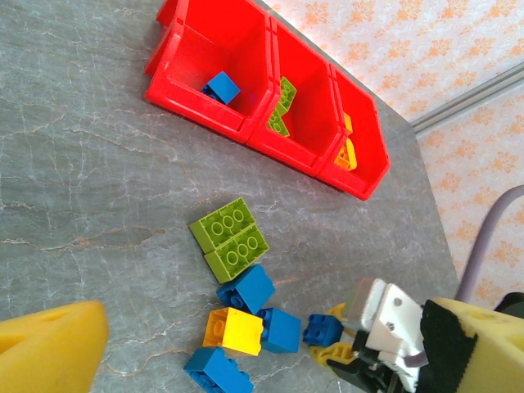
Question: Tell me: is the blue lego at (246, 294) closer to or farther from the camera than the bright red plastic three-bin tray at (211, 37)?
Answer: closer

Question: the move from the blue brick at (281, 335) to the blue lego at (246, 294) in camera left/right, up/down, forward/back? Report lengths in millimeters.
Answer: left 32 mm, up 41 mm, back 9 mm

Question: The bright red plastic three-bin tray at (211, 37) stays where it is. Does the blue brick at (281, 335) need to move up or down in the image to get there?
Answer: up

